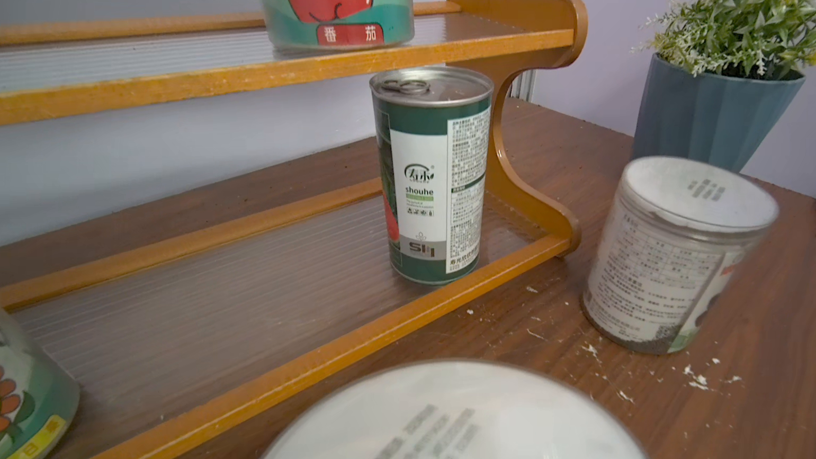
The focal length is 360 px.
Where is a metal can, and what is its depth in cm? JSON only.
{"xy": [430, 104], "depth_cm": 19.2}
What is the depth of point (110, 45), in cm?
18.0
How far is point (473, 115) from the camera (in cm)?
20.1
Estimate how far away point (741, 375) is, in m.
0.24
